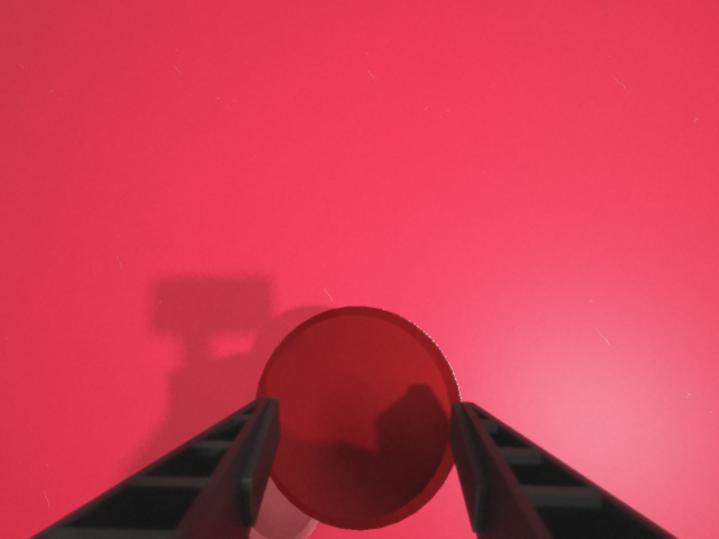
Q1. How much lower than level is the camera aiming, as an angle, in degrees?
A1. 72 deg.

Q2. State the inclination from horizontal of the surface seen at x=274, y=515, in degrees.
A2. 0 deg.

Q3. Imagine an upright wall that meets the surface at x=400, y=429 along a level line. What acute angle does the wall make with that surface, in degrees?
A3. 90 deg.

